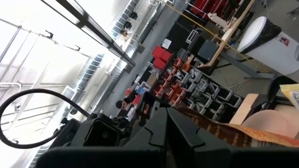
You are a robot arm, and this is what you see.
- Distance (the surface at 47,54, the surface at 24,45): 0.49 m
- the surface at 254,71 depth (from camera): 2.25 m
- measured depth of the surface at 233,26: 1.97 m
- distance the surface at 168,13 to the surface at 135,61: 1.66 m
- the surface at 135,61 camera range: 4.80 m
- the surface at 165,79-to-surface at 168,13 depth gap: 2.48 m
